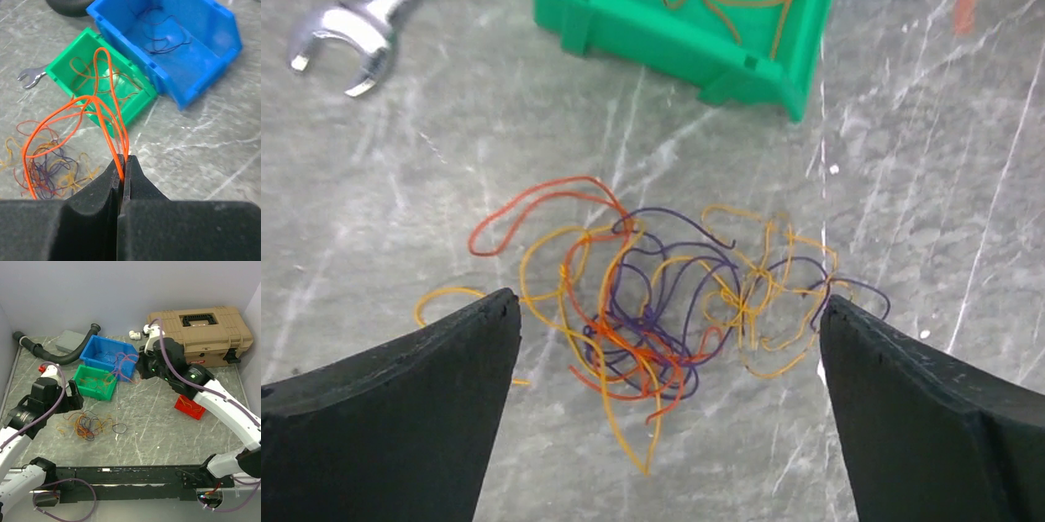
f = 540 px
The wrench at (374, 26) is to the right of the end effector, true? Answer yes or no.
no
